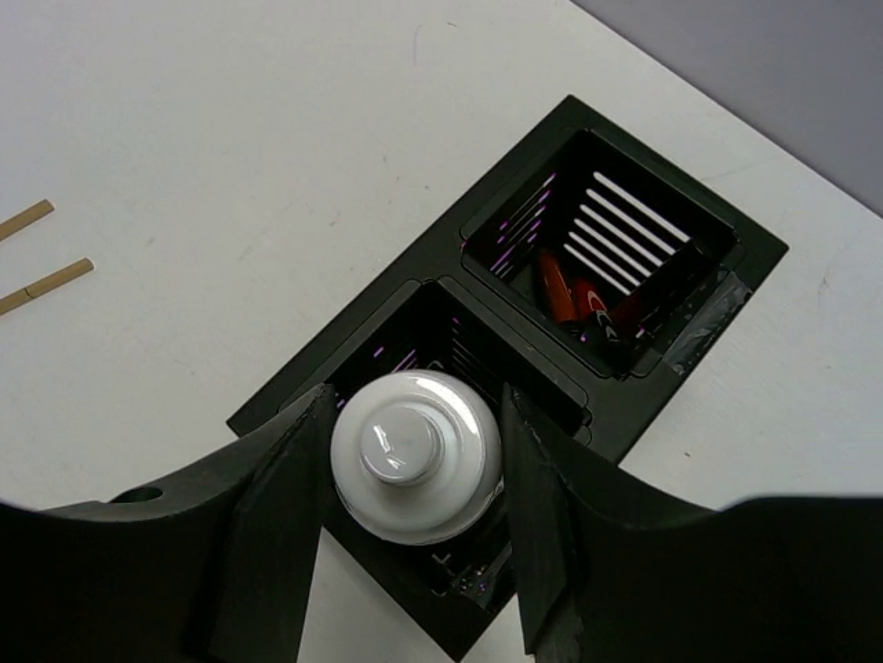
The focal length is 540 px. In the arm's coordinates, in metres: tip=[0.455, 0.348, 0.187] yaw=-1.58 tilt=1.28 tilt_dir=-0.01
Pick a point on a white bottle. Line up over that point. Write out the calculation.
White bottle: at (415, 441)
Where the gripper would land: (419, 399)
Offset right in the picture: about 0.001 m
Offset up in the picture: about -0.015 m
Picture right, in the arm's axes = (cos(yaw), sin(yaw)) = (cos(-1.58), sin(-1.58)) = (-0.009, -1.000)
Picture up, in the arm's axes = (-sin(yaw), cos(yaw)) = (1.000, -0.009)
Move = offset right * picture right + offset up * picture up = 0.001 * (-0.009, -1.000) + (-0.015) * (1.000, -0.009) = (-0.015, -0.001) m
Goal = tip + move = (0.455, 0.348) + (-0.015, -0.001) = (0.440, 0.347) m
Distance to move = sqrt((-0.015)^2 + (-0.001)^2) = 0.015 m
Already lined up (within 0.02 m)? 0.015 < 0.02, so yes
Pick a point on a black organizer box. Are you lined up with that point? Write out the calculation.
Black organizer box: at (672, 258)
Where the gripper would land: (419, 399)
Offset right in the picture: about 0.101 m
Offset up in the picture: about 0.074 m
Picture right, in the arm's axes = (cos(yaw), sin(yaw)) = (cos(-1.58), sin(-1.58)) = (-0.009, -1.000)
Picture up, in the arm's axes = (-sin(yaw), cos(yaw)) = (1.000, -0.009)
Move = offset right * picture right + offset up * picture up = 0.101 * (-0.009, -1.000) + 0.074 * (1.000, -0.009) = (0.073, -0.102) m
Goal = tip + move = (0.455, 0.348) + (0.073, -0.102) = (0.528, 0.246) m
Distance to move = sqrt(0.073^2 + (-0.102)^2) = 0.125 m
Lined up (within 0.02 m)? 0.125 >= 0.02, so no
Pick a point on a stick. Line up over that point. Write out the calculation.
Stick: at (57, 279)
Where the gripper would land: (419, 399)
Offset right in the picture: about -0.240 m
Offset up in the picture: about 0.121 m
Picture right, in the arm's axes = (cos(yaw), sin(yaw)) = (cos(-1.58), sin(-1.58)) = (-0.009, -1.000)
Picture up, in the arm's axes = (-sin(yaw), cos(yaw)) = (1.000, -0.009)
Move = offset right * picture right + offset up * picture up = -0.240 * (-0.009, -1.000) + 0.121 * (1.000, -0.009) = (0.123, 0.239) m
Goal = tip + move = (0.455, 0.348) + (0.123, 0.239) = (0.578, 0.587) m
Distance to move = sqrt(0.123^2 + 0.239^2) = 0.269 m
Already lined up (within 0.02 m)? 0.269 >= 0.02, so no
